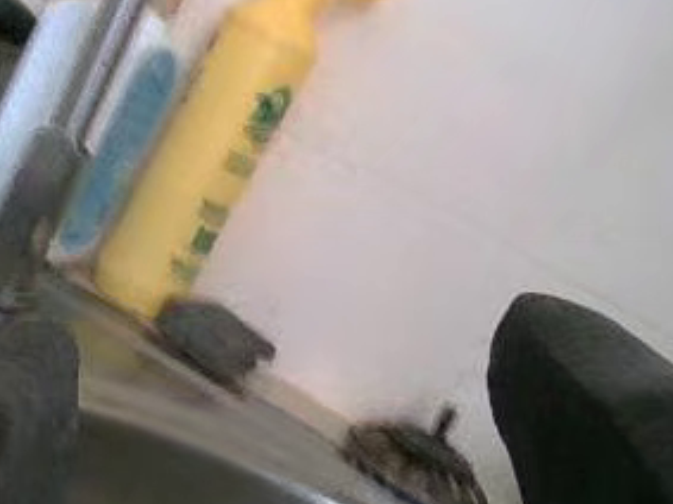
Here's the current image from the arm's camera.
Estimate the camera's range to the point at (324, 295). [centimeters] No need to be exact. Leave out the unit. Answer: 50
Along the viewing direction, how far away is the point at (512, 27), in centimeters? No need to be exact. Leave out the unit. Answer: 48
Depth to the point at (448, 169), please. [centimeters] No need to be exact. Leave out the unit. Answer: 49
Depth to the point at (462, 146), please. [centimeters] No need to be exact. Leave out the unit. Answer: 49
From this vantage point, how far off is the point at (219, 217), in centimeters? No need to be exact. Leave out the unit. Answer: 47
